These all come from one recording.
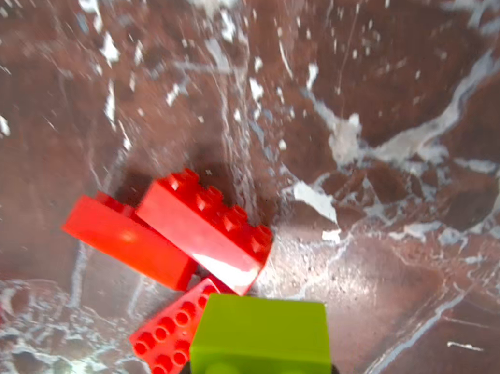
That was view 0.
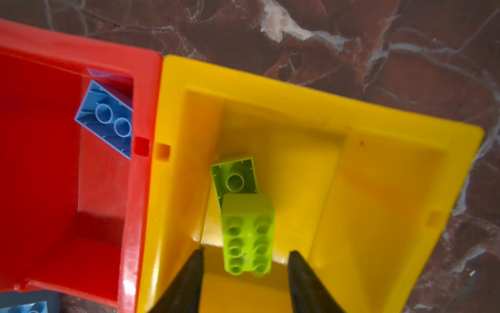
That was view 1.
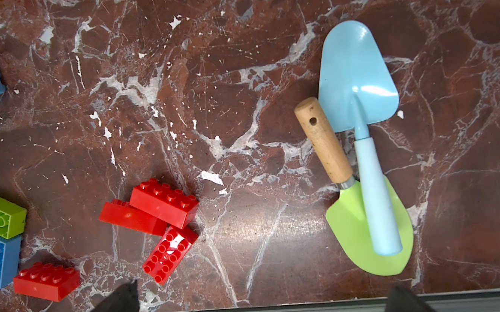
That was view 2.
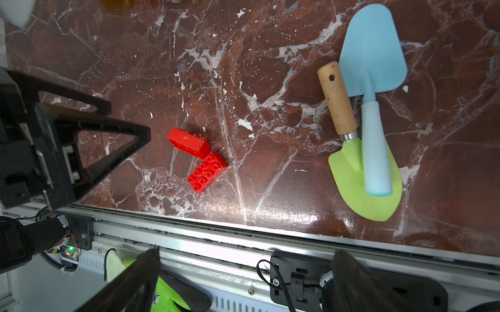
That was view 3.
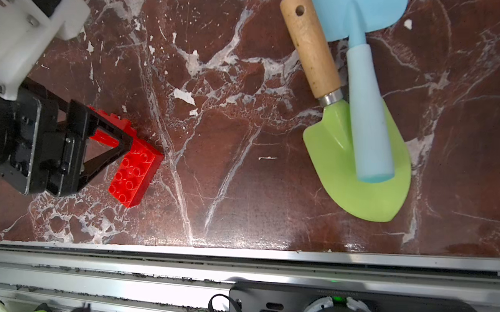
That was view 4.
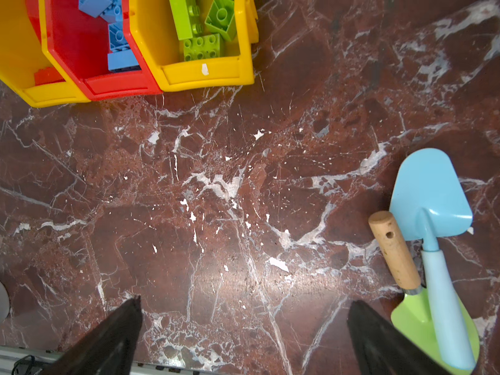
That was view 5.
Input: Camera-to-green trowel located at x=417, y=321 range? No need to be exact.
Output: 9 inches
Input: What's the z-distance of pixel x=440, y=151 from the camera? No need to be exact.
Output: 8 inches
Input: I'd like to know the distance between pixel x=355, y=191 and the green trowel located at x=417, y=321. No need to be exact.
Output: 6 inches
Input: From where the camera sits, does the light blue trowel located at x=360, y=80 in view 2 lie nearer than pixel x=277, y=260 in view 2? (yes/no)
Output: Yes
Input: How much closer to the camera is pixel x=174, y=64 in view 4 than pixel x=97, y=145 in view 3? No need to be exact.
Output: 5 inches
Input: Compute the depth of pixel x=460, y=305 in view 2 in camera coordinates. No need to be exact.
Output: 10 inches
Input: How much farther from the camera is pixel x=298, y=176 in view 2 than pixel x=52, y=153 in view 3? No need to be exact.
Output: 6 inches
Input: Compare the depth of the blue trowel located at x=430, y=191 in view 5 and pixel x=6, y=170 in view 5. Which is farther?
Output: Pixel x=6, y=170 in view 5
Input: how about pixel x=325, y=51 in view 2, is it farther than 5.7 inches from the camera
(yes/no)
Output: Yes
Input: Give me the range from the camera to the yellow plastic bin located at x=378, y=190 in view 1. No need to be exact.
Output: 4 inches
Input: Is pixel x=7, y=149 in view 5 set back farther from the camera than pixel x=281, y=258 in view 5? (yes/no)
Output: Yes
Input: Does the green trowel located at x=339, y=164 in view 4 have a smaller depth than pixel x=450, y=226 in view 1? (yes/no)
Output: No
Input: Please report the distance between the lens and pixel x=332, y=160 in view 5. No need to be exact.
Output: 10 inches
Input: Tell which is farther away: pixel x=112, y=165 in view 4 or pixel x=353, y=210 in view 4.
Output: Pixel x=112, y=165 in view 4
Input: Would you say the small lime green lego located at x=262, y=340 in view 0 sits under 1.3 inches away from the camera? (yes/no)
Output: No
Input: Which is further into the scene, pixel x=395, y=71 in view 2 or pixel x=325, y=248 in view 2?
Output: Pixel x=325, y=248 in view 2
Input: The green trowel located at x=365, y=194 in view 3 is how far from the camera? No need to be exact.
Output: 9 inches
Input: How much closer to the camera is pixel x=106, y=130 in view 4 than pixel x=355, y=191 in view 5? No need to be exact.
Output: 2 inches
